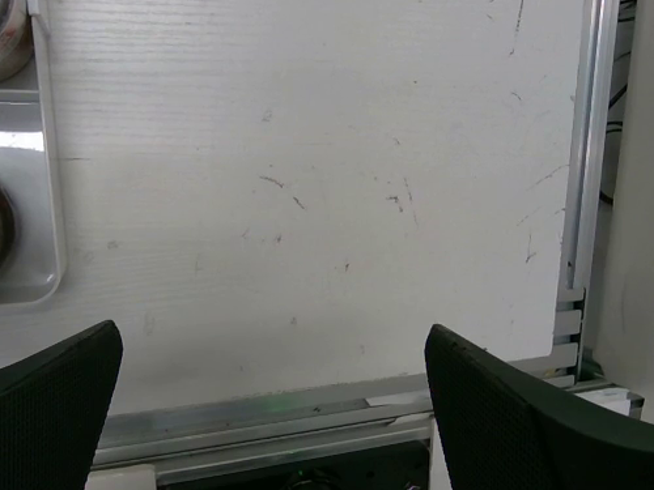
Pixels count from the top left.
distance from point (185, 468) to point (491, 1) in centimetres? about 37.1 cm
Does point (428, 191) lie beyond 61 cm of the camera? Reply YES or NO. NO
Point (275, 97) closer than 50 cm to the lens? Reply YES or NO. YES
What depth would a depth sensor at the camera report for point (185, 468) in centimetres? about 32.4 cm
